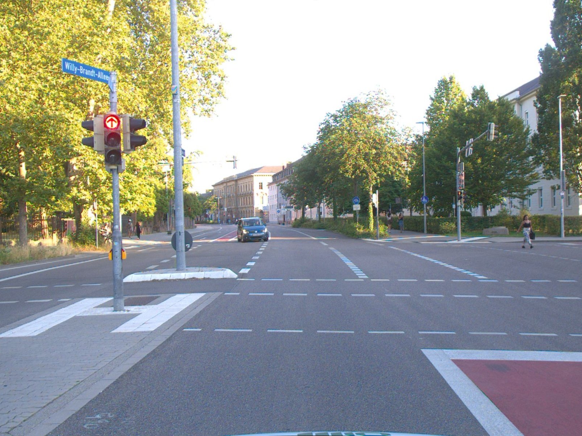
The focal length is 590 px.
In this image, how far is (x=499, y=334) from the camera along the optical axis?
7.75m

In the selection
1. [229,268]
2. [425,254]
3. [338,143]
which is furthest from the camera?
[338,143]

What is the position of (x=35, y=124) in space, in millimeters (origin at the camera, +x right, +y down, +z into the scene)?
(-12405, -4328, 29029)

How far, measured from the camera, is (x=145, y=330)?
821cm

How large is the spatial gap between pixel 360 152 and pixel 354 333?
35917 mm

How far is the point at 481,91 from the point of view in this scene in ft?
154

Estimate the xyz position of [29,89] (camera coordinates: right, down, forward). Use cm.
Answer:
(-1105, -520, 2524)

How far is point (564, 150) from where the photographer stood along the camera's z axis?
145 feet

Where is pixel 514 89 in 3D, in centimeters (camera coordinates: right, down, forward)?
(2468, -1354, 6392)

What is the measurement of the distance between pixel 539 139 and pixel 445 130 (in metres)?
8.05

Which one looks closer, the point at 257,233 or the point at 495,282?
the point at 495,282

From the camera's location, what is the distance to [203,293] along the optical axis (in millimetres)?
12055

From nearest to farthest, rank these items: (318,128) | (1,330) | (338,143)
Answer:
(1,330), (338,143), (318,128)

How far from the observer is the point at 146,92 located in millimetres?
38021

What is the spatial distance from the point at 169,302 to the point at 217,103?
1293 inches

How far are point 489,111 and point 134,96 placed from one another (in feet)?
90.1

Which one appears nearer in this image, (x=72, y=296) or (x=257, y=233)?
(x=72, y=296)

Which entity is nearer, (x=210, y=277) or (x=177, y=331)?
(x=177, y=331)

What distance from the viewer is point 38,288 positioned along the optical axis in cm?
1508

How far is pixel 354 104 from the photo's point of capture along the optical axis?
43.1 metres

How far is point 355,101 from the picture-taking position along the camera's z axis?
5146 centimetres

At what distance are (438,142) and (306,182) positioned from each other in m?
23.6

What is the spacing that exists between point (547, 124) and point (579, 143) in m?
3.22
